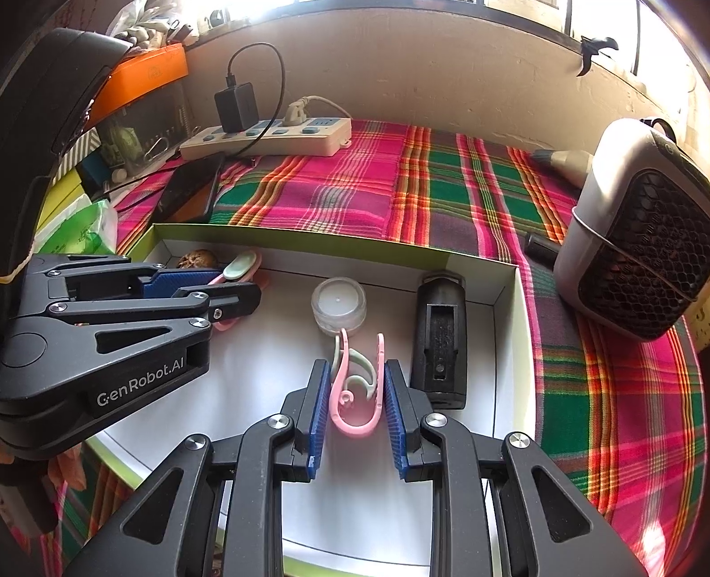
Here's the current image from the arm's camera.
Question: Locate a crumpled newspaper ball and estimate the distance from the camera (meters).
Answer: Can't see any crumpled newspaper ball

